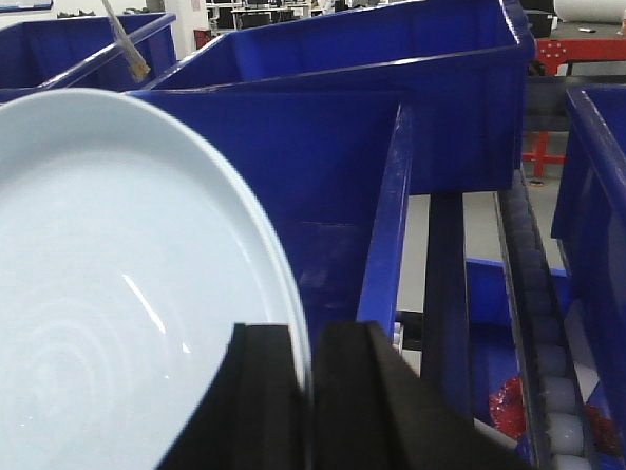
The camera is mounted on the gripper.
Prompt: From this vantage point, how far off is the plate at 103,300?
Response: about 7.4 inches

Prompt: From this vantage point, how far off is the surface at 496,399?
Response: about 40.7 inches

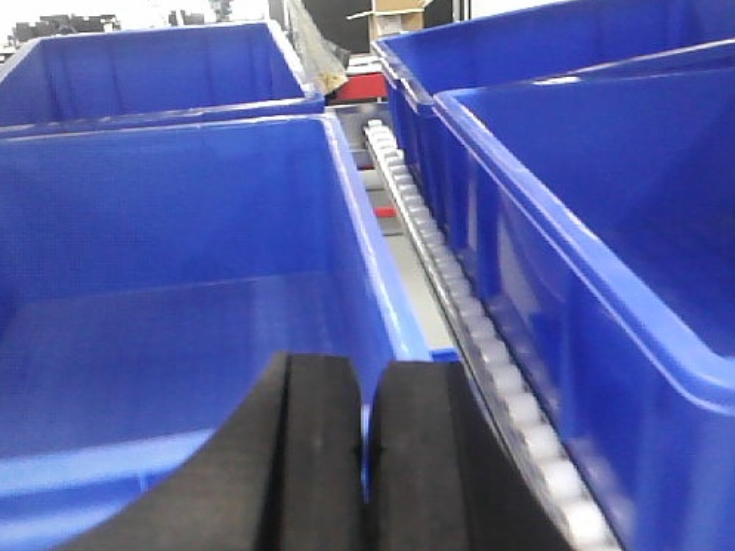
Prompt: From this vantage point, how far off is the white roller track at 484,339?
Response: about 24.7 inches

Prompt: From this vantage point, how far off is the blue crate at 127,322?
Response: about 25.4 inches

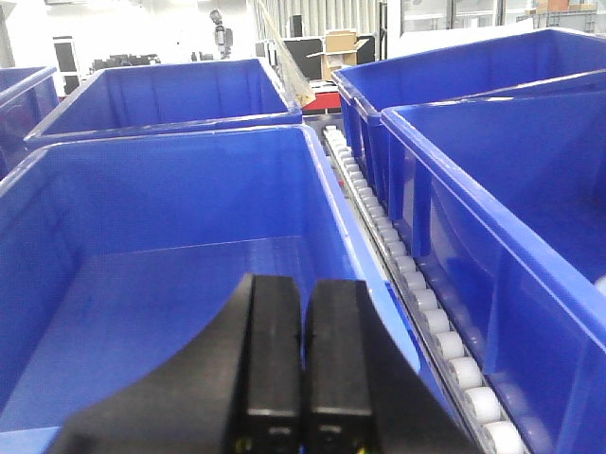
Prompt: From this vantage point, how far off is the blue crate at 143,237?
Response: about 24.3 inches

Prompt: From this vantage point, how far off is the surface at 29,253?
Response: about 19.0 inches

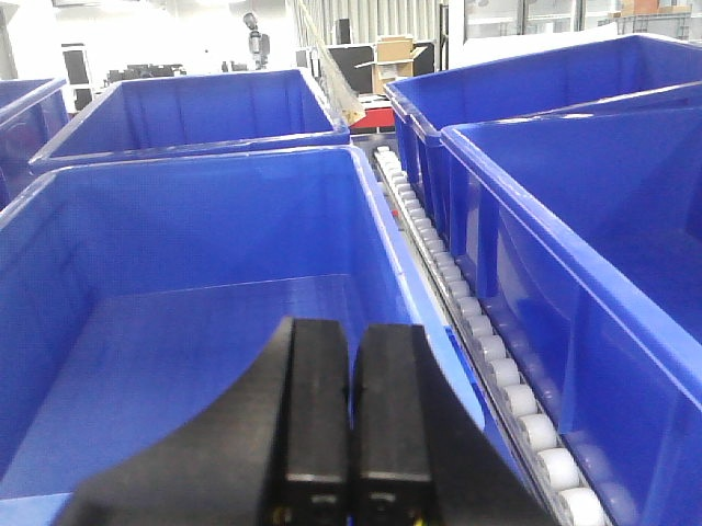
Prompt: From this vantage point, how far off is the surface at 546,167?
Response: about 25.8 inches

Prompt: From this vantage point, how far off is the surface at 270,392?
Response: about 3.5 inches

